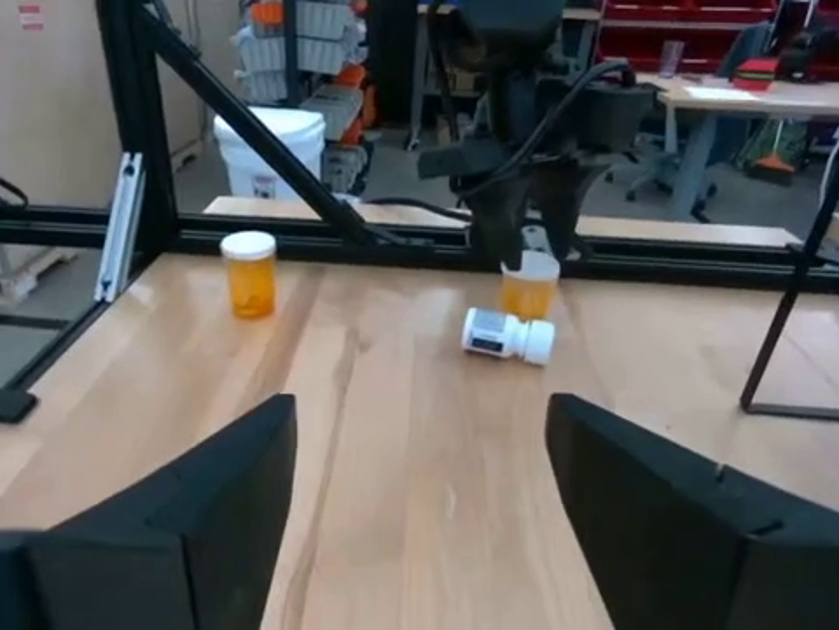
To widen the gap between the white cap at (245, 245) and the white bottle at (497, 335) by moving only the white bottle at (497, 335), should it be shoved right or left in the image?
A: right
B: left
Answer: A
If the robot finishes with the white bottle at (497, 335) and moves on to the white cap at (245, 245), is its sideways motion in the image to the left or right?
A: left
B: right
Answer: A
